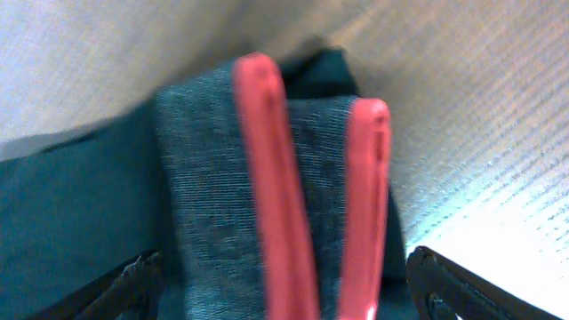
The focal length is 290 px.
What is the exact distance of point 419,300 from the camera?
0.09 meters

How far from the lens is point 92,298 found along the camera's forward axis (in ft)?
0.20

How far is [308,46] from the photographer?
141mm

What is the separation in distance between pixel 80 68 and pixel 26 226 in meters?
0.11

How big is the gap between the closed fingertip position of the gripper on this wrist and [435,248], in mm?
78

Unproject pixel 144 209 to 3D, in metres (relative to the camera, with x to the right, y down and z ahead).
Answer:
(-0.084, 0.029, 0.171)

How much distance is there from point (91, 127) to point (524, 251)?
0.780 feet

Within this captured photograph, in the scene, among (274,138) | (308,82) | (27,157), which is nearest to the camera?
(274,138)

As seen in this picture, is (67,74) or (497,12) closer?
(497,12)

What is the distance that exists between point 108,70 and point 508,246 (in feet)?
0.75

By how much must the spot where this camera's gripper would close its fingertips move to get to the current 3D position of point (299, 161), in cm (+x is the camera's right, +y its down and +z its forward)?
(0.6, -3.3, 2.5)

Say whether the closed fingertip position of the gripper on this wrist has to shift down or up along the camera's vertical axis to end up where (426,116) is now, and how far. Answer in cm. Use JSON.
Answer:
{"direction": "up", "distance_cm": 5.3}

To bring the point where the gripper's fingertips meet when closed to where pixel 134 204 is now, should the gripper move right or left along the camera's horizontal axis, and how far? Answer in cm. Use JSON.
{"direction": "left", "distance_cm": 9.0}

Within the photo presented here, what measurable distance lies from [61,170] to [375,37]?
7.98 inches

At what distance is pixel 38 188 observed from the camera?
189 millimetres

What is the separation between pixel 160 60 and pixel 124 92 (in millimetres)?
31

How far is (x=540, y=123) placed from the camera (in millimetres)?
118

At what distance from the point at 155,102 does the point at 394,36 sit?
5.17 inches

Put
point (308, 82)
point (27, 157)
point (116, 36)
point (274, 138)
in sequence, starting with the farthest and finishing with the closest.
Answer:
point (27, 157)
point (116, 36)
point (308, 82)
point (274, 138)

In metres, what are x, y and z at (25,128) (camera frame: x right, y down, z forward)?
(-0.177, -0.022, 0.193)

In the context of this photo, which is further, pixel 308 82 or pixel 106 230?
pixel 106 230

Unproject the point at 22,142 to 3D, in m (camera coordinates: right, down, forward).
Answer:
(-0.179, -0.012, 0.194)

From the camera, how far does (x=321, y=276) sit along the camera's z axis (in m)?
0.12

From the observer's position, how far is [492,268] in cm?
12.5

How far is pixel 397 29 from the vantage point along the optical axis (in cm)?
13.0

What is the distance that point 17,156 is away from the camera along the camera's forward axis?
0.20 meters
